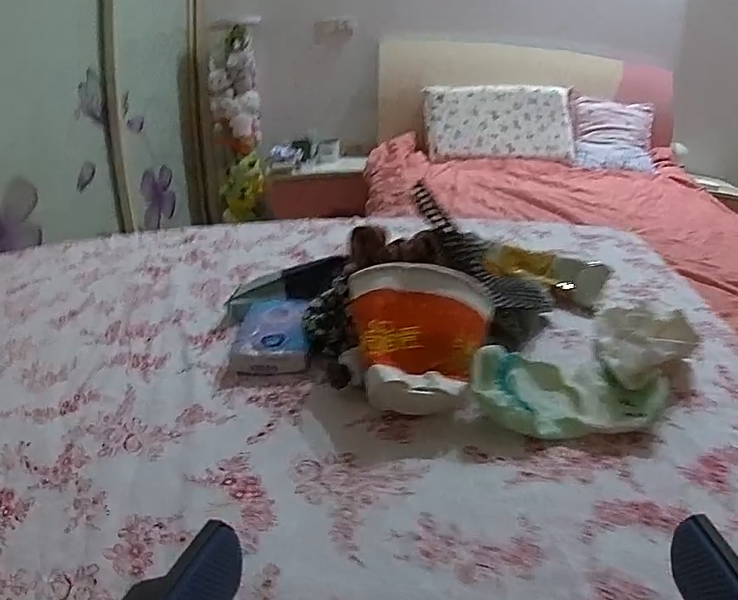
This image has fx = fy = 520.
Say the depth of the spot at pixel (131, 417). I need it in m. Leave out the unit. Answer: 0.306
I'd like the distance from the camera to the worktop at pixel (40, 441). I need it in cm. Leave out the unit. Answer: 28.5
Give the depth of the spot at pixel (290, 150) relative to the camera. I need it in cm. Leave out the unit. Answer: 228.7
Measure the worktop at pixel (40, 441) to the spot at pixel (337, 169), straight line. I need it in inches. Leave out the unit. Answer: 79.3
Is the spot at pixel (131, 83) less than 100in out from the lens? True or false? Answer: true
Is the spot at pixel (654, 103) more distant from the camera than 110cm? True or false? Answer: true
